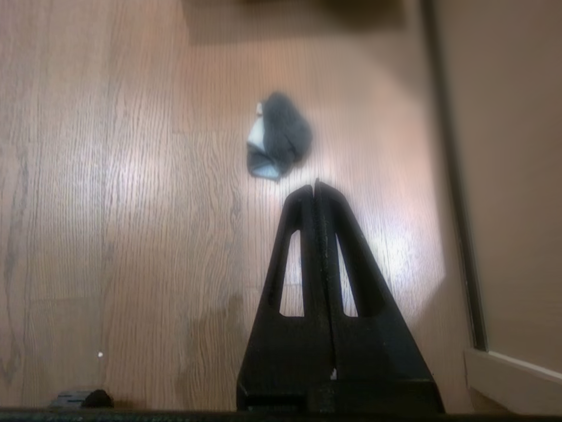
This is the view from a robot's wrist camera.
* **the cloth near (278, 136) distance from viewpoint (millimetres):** 643
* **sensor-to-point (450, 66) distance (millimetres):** 639
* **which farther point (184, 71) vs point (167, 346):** point (184, 71)
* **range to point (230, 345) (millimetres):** 633
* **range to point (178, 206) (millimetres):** 683
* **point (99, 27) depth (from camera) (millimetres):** 762
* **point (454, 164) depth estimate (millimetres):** 647
